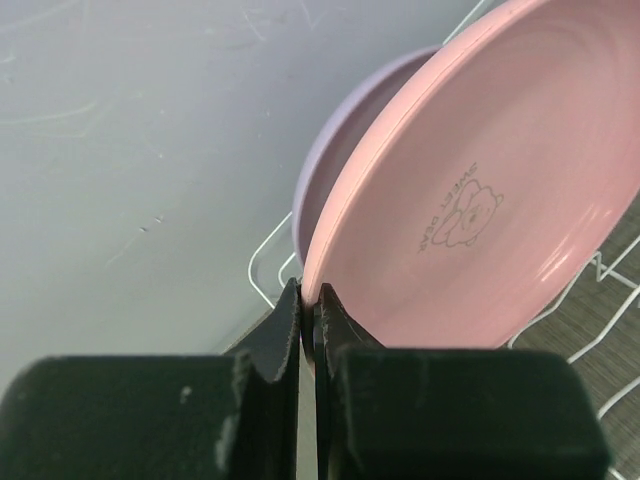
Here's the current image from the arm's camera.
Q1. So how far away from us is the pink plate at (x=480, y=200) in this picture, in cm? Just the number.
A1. 17.4

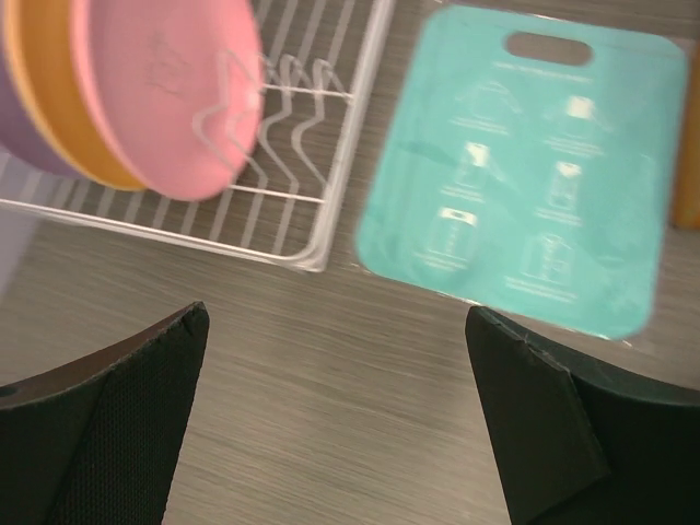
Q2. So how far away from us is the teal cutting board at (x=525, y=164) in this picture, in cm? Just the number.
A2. 38.7

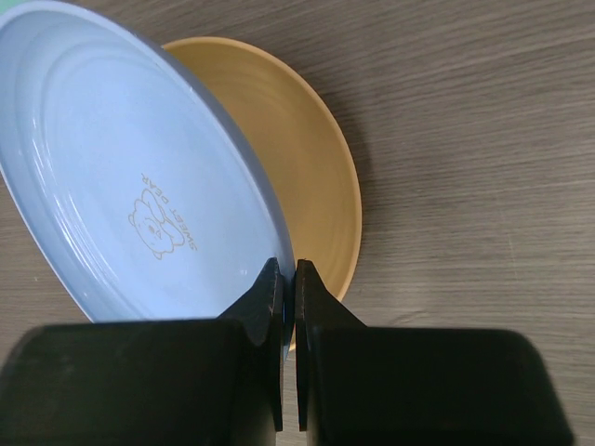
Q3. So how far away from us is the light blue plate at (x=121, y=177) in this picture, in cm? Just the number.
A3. 18.9

